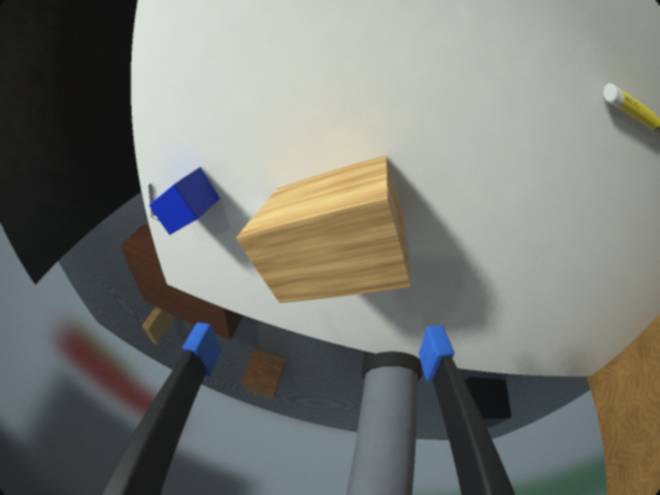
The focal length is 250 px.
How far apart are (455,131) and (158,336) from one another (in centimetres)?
237.8

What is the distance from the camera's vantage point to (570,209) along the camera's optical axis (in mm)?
153

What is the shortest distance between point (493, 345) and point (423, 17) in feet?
1.209

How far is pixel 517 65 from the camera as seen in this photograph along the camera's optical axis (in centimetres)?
10.7

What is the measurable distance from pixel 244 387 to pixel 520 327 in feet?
7.639

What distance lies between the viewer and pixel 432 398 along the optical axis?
2232mm

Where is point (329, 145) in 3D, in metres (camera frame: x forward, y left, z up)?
(0.175, 0.000, 0.074)

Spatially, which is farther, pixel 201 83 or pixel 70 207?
pixel 70 207

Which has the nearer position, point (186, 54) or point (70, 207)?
point (186, 54)

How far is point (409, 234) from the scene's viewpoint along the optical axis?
0.206m

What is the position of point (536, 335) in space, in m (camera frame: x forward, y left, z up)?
(0.255, -0.286, -0.122)

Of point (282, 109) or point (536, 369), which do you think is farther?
point (536, 369)

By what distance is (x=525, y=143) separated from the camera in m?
0.138

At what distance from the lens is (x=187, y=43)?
5.27 inches

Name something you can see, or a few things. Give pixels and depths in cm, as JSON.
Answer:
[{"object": "hex key", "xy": [151, 199], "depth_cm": 23.4}, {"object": "block", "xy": [331, 235], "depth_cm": 13.3}]

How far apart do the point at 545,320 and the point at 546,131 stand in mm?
241

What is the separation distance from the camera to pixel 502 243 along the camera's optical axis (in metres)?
0.191

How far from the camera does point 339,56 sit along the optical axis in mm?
134
